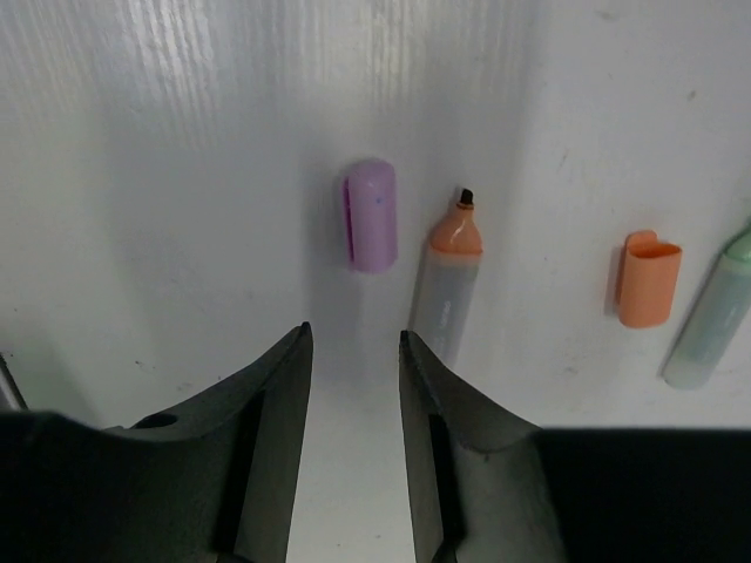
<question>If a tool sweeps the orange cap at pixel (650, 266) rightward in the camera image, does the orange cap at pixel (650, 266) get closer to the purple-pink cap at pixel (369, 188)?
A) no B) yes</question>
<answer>A</answer>
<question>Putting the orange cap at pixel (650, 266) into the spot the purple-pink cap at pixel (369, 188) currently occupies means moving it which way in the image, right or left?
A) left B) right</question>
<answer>A</answer>
